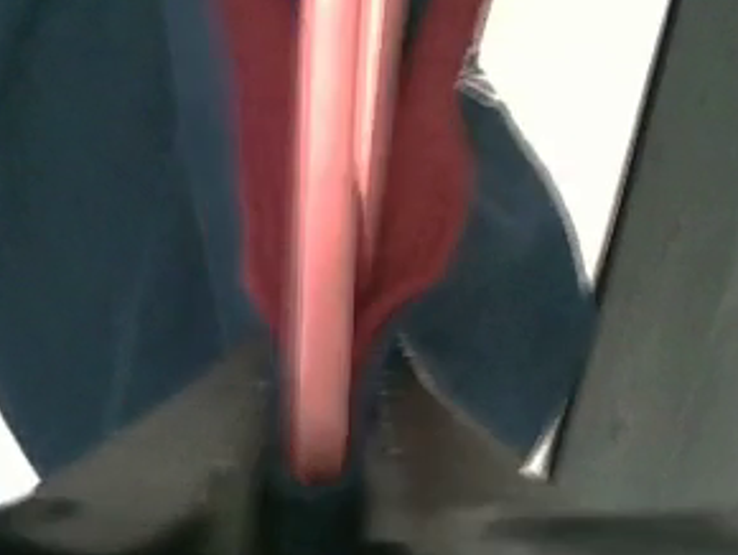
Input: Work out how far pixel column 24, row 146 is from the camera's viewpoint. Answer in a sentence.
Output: The estimated depth of pixel column 24, row 146 from the camera is 27.4 cm.
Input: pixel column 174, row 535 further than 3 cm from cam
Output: yes
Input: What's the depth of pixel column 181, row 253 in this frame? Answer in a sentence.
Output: Pixel column 181, row 253 appears at a camera distance of 27.1 cm.
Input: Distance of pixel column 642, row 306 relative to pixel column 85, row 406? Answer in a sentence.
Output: distance from pixel column 85, row 406 to pixel column 642, row 306 is roughly 18.0 cm
